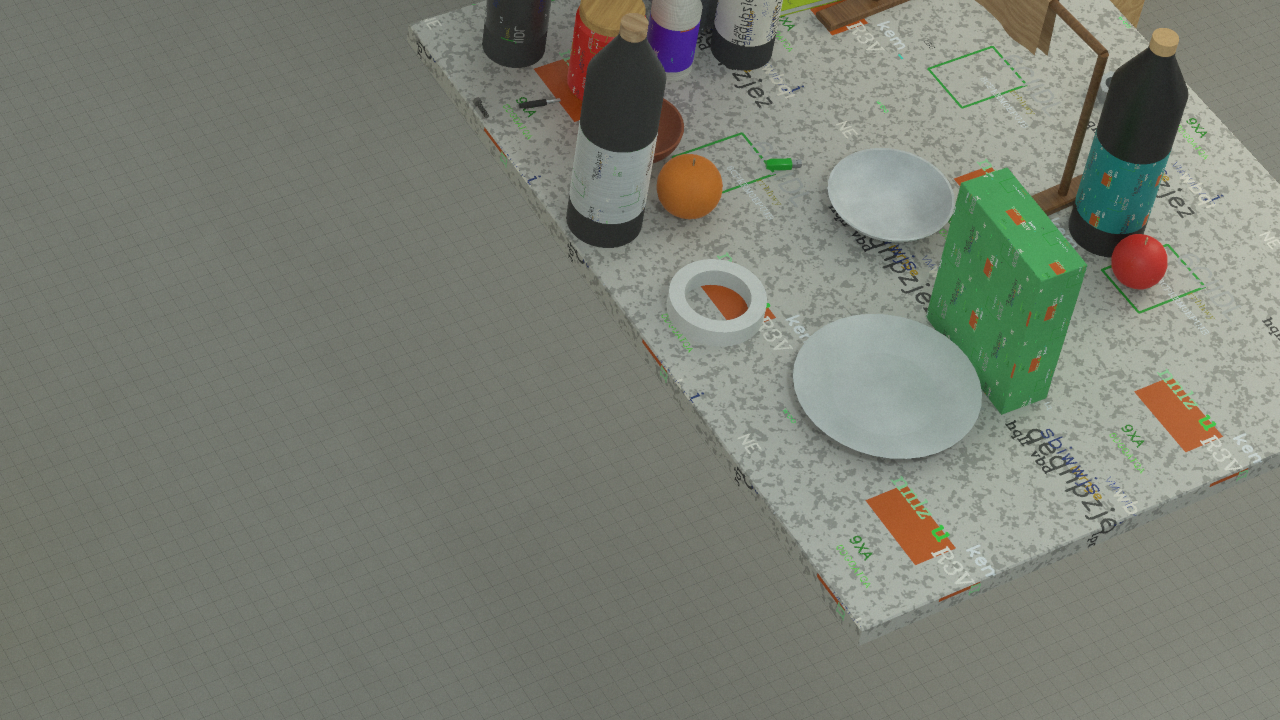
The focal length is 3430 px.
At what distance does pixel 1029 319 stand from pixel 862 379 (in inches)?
8.75

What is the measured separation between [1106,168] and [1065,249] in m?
0.250

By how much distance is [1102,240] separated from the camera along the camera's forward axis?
397.0 centimetres

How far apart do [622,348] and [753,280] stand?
42.33 inches

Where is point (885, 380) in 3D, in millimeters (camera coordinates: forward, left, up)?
(3816, -273, -23)

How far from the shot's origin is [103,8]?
5268 mm

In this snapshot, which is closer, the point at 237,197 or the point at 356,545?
the point at 356,545

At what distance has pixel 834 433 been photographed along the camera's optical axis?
3.739 meters

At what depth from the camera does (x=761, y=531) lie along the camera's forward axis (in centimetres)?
473.4

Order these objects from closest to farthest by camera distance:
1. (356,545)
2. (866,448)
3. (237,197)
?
(866,448), (356,545), (237,197)

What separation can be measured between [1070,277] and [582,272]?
57.9 cm

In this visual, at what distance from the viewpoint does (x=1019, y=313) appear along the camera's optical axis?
370.3 centimetres

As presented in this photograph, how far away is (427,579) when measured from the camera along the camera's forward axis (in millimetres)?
4613

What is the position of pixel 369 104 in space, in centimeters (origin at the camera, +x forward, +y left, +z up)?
(519.7, 41.0, 38.8)

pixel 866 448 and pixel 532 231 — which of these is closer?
pixel 866 448

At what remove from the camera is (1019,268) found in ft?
12.054

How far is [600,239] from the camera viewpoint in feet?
12.784
